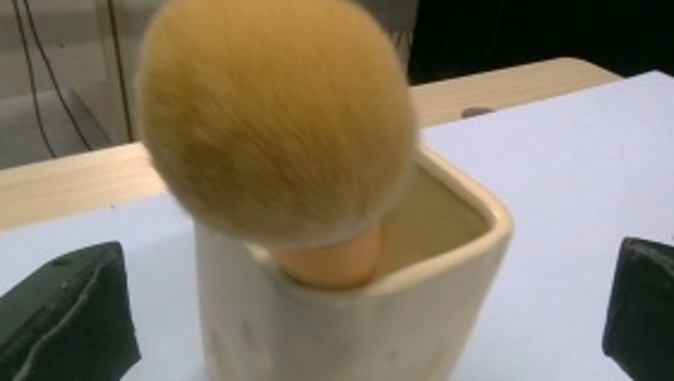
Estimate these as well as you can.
Could you estimate how far the big fluffy orange-tan brush seen at <277, 109> is from the camera, in feet? Leave out the unit.
0.2
Which one is farther, camera-wise: pixel <456, 276> or pixel <468, 34>?
pixel <468, 34>
what is distance of pixel <104, 101> to the camera
[feet] Leave out the unit.
4.5
Tell me whether pixel <370, 8> is closer to the camera than pixel <608, 3>. Answer yes or no.
No
Does the cream square cup seen at <348, 346> or pixel <497, 32> sit farther from the camera?
pixel <497, 32>
Estimate the real-world distance between pixel <468, 34> and the big fluffy orange-tan brush seen at <277, 109>. [feet] Leave out the unit.
4.9
Using depth, how far is pixel <497, 32> from the cream square cup seen at <348, 346>, in feet? Leave out the unit.
4.9
